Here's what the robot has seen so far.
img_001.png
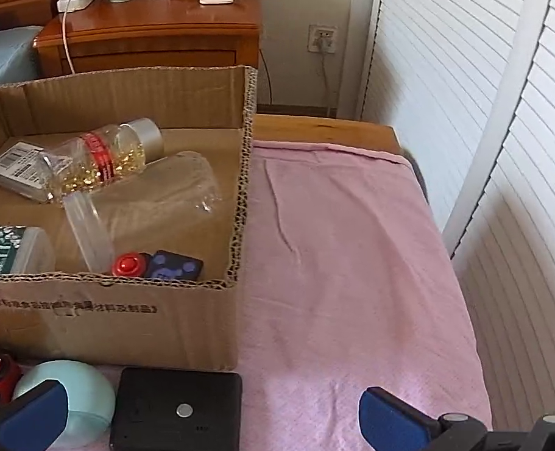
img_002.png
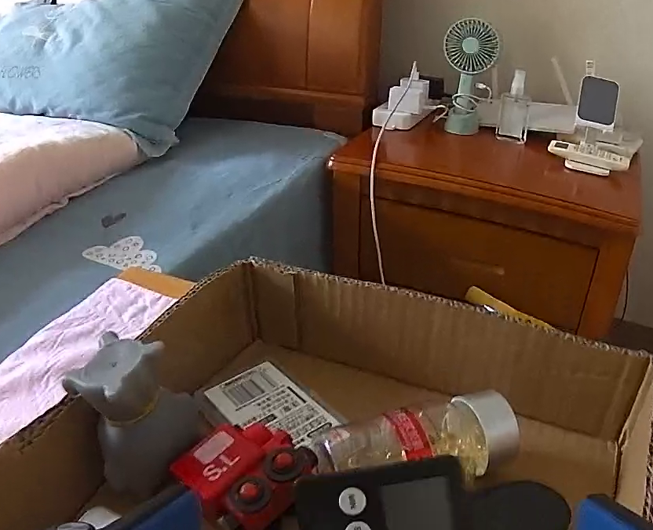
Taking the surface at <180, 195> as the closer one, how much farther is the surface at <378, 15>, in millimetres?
176 mm
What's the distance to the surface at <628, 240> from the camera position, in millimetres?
744 mm
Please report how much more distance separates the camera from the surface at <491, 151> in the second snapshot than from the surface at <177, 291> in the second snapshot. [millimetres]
469 mm
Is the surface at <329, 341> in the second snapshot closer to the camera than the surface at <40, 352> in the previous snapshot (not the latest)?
no
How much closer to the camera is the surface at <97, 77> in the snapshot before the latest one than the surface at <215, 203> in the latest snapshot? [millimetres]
441 mm
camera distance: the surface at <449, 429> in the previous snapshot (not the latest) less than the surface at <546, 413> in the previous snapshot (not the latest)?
yes
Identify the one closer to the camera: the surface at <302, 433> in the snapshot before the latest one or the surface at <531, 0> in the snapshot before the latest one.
the surface at <302, 433> in the snapshot before the latest one
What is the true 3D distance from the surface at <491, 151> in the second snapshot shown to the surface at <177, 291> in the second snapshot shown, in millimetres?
643 mm
